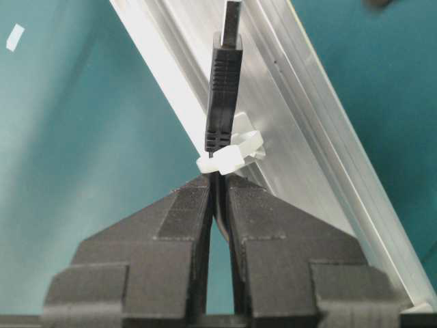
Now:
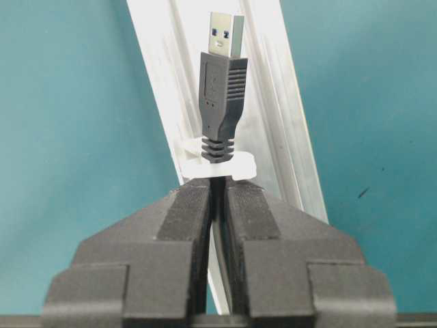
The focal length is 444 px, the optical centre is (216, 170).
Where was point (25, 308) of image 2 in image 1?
out of view
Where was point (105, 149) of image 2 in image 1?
out of view
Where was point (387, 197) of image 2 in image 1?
out of view
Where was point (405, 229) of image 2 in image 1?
out of view
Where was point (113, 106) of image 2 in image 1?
out of view
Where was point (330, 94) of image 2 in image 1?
out of view
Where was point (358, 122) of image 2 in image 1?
out of view
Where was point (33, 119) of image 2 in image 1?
out of view
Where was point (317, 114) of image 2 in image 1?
out of view
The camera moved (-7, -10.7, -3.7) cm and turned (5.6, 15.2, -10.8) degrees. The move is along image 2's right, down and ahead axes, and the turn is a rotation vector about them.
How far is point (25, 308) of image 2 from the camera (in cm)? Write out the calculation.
Match in image 1: out of view, so can't triangulate
Depth ≈ 21.7 cm
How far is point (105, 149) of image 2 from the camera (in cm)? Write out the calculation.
Match in image 1: out of view, so can't triangulate
Depth ≈ 21.1 cm
